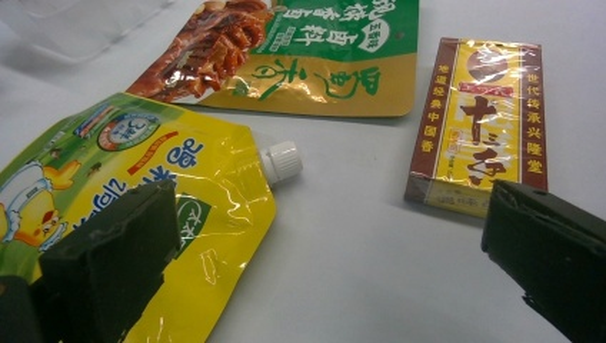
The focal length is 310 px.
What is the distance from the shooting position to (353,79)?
0.227 meters

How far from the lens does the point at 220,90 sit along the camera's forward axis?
0.243 metres

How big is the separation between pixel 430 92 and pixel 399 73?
0.135ft

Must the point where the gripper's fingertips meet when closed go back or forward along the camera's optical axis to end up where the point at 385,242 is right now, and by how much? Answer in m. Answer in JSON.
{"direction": "forward", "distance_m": 0.047}

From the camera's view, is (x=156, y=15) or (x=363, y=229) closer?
(x=363, y=229)

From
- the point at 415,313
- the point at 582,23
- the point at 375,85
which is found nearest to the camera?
the point at 415,313

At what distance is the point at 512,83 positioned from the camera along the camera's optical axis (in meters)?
0.178

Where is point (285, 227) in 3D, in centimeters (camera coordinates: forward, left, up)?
(17.3, 1.0, -3.2)

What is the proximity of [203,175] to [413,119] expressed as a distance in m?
0.136

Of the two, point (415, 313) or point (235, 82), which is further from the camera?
point (235, 82)

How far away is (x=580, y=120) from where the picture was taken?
18.5 centimetres

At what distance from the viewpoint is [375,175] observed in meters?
0.183

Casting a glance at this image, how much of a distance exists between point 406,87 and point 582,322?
0.564 feet

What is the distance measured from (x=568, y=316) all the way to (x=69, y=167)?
0.240 metres

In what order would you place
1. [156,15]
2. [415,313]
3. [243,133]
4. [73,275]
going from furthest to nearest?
[156,15] → [243,133] → [415,313] → [73,275]

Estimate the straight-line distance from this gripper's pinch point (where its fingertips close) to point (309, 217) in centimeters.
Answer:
6.5

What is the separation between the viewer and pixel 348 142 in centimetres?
20.1

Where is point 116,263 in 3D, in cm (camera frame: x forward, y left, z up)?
(6.1, 3.7, -1.8)

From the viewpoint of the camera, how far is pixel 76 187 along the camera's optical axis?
0.593 ft

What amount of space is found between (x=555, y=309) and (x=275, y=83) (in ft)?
0.688

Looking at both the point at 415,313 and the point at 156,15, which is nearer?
the point at 415,313

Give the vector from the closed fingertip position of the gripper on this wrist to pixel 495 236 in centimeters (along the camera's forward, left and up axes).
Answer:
(-3.0, -4.3, -1.1)

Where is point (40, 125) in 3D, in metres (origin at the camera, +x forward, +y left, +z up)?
(0.266, 0.226, 0.040)

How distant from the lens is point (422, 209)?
16.6 cm

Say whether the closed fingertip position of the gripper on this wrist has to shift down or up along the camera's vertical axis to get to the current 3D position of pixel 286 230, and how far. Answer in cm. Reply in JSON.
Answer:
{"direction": "down", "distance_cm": 2.7}

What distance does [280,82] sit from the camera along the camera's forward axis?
0.237 meters

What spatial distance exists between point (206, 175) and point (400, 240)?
4.33 inches
